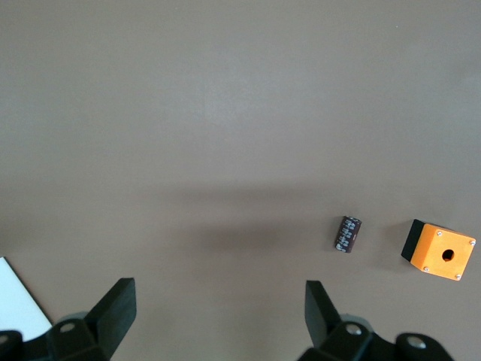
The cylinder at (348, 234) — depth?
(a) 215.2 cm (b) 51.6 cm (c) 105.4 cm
b
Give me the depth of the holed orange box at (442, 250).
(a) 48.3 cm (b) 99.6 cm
a
